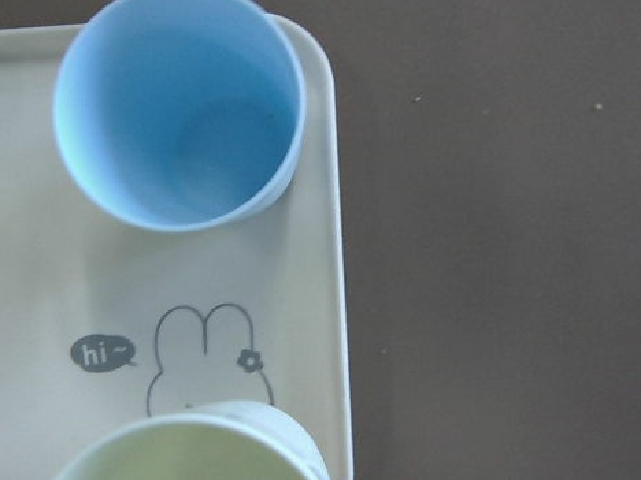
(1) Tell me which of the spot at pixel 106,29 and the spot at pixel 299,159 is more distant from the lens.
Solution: The spot at pixel 299,159 is more distant.
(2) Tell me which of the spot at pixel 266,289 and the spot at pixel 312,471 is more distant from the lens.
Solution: The spot at pixel 266,289 is more distant.
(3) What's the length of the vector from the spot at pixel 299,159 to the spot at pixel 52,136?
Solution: Estimated: 0.110 metres.
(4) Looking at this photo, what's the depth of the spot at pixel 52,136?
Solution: It's 0.273 metres away.
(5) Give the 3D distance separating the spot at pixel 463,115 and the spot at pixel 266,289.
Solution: Around 0.109 metres.
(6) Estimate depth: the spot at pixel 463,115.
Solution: It's about 0.265 metres away.
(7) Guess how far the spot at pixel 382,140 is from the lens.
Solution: Roughly 0.266 metres from the viewpoint.
